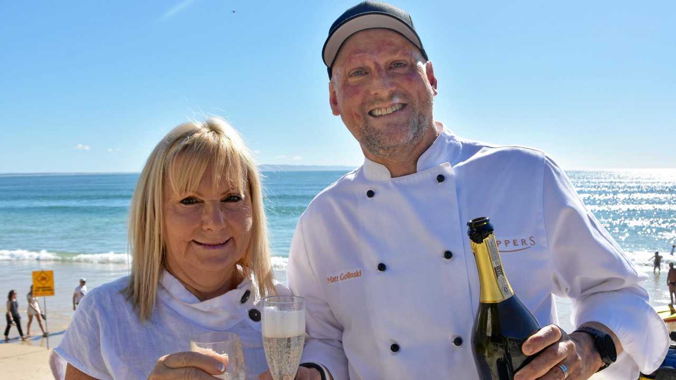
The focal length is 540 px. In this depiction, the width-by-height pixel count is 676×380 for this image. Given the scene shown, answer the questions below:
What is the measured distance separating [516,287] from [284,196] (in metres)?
61.6

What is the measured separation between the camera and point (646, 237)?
3838 centimetres

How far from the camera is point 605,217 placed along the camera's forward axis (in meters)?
49.8

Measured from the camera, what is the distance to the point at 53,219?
157ft

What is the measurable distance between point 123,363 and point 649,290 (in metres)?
21.0

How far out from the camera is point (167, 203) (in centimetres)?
240

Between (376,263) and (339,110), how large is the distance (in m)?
0.80

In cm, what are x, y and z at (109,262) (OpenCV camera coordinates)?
(-1147, 365, 2697)

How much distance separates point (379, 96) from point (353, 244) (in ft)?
2.34

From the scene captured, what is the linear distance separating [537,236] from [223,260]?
137 cm

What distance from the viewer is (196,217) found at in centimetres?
235

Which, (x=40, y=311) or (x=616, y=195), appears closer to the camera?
(x=40, y=311)

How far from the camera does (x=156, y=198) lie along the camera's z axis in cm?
241

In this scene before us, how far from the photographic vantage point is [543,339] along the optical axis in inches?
62.2

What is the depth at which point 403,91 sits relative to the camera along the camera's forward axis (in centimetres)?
247

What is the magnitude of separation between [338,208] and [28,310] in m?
14.6

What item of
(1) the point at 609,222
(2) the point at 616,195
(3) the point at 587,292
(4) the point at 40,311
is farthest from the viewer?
(2) the point at 616,195

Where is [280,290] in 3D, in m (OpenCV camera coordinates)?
(-0.29, 0.51, 2.71)

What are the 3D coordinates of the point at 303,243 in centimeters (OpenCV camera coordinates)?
(-17, 27, 275)

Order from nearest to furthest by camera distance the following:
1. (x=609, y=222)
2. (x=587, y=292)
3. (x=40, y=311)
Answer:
(x=587, y=292), (x=40, y=311), (x=609, y=222)

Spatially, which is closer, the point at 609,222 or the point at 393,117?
the point at 393,117

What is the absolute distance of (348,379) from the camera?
2.52m

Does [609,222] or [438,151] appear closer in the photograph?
[438,151]
